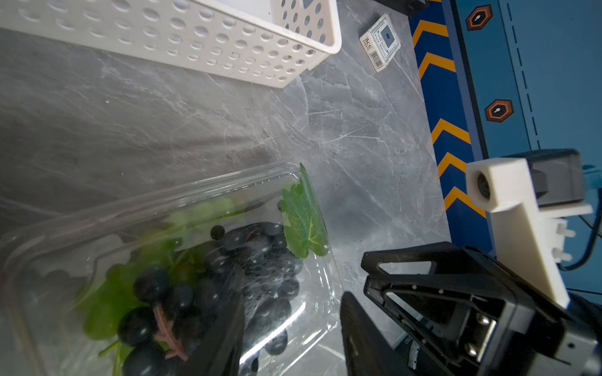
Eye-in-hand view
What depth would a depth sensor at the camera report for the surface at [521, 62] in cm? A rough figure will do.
41
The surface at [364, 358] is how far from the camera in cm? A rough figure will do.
7
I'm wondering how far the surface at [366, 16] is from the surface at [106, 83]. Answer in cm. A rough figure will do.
41
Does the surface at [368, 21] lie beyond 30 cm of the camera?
Yes
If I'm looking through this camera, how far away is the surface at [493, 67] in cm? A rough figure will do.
44
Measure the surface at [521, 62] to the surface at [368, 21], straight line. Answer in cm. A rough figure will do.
31
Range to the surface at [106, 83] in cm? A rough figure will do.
16
